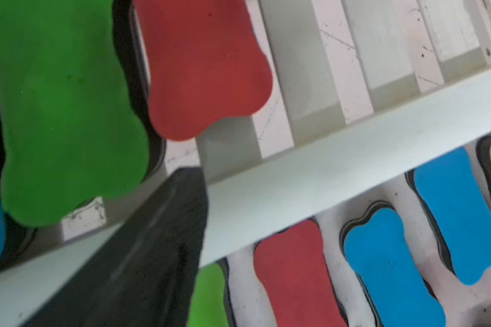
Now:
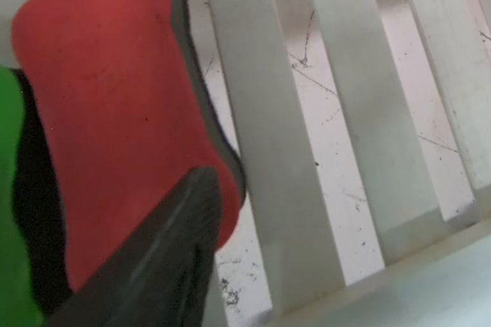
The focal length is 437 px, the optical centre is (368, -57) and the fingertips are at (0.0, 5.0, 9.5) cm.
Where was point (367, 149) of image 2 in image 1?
[362, 32]
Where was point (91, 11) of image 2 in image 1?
out of view
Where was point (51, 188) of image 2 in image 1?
[139, 51]
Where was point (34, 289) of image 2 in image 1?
[132, 102]
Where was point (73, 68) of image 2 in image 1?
out of view
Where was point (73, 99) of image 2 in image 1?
out of view
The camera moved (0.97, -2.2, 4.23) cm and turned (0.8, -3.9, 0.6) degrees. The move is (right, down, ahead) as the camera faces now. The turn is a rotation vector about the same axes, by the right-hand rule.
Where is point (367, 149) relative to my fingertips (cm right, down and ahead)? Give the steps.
Match in image 1: (362, 32)
Lens distortion: small
With the camera's turn undone = (362, 32) rotated by (-0.8, 3.9, -0.6) degrees = (393, 38)
Shift in y = 38 − 149 = -111 px
Pixels from centre = 38 − (-57) = 95 px
Depth = (focal length × move down − pixels from centre × move ahead) / shift = (437 × (-2.2) − 95 × 4.23) / (-111) = (-961.4 − 401.85) / (-111) = -1363.25 / (-111) = 12.3 cm
Right of the camera ≈ 0.0 cm
Down from the camera ≈ 5.4 cm
From the fingertips = (right, down, depth) − fingertips = (0.0, 5.4, 12.3) − (0.0, 5.0, 9.5) = (0.0, 0.4, 2.8) cm
If I closed now, would that point be between the fingertips? no
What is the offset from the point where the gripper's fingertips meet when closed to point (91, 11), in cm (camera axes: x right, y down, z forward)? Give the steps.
Match in image 1: out of view, so can't triangulate
Estimated depth ≈ 11.0 cm
Right of the camera = (x − centre x) × depth / focal length = (91 − 368) × 11.0 / 437 = -7.0 cm
Down from the camera = (y − centre y) × depth / focal length = (11 − (-57)) × 11.0 / 437 = 1.7 cm
From the fingertips = (right, down, depth) − fingertips = (-7.0, 1.7, 11.0) − (0.0, 5.0, 9.5) = (-7.0, -3.3, 1.5) cm
If I closed now, would that point be between the fingertips? no
